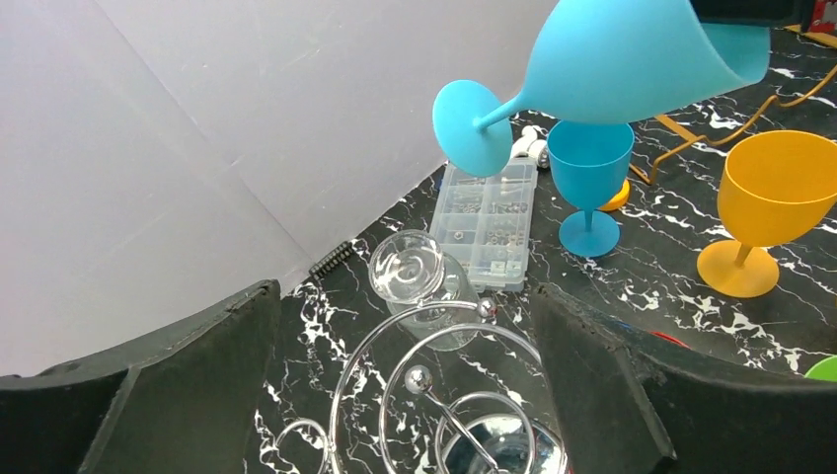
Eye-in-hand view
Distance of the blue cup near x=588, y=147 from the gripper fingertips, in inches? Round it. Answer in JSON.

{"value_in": 16}

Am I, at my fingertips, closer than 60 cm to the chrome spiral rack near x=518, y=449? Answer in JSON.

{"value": true}

